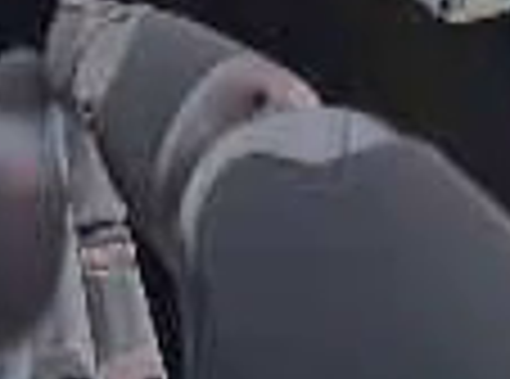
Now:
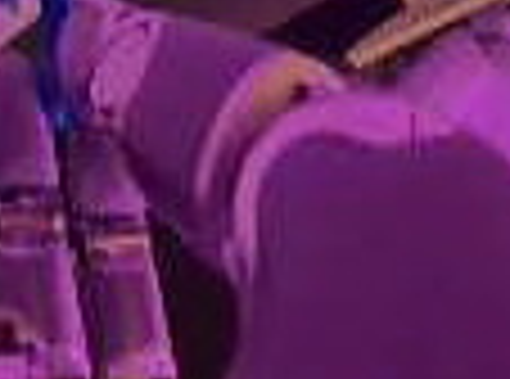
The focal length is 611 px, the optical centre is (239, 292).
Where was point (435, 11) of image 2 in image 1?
out of view
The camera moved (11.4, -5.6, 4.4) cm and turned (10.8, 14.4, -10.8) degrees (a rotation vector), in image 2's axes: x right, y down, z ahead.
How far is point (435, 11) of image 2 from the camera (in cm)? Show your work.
Same point in image 1: out of view, so can't triangulate
Depth ≈ 151.0 cm
